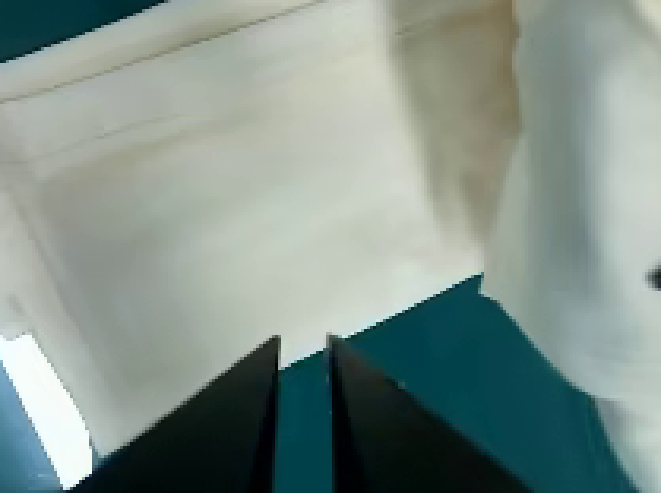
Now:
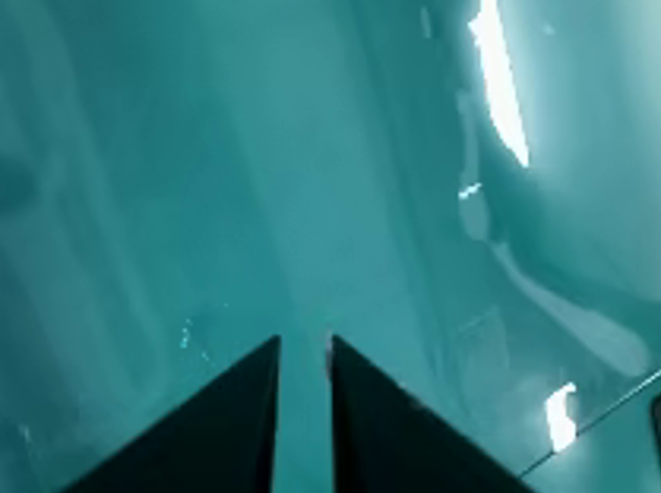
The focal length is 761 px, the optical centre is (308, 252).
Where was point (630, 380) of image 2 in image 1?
out of view
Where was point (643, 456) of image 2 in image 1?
out of view
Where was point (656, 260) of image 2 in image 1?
out of view
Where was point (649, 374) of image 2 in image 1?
out of view
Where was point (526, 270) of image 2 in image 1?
out of view
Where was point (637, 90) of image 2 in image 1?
out of view
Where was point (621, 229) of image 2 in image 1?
out of view
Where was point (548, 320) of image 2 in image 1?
out of view
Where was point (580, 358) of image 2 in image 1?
out of view
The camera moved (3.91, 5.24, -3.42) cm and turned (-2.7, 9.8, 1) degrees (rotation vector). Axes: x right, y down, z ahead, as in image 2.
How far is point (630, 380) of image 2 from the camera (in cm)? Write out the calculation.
Match in image 1: out of view, so can't triangulate
Estimated depth ≈ 63.7 cm
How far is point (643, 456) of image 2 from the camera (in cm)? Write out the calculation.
Match in image 1: out of view, so can't triangulate
Estimated depth ≈ 65.8 cm
